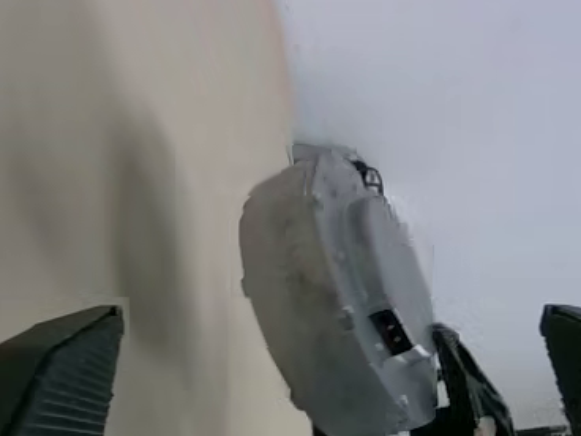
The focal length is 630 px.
The surface at 572,414 appears at a camera distance of 0.097 metres.
The range from the camera to the surface at 160,296 is 0.229 metres.
The surface at 84,172 has a depth from the camera of 0.186 metres.
The z-distance from the camera to the surface at 13,359 is 0.073 metres.
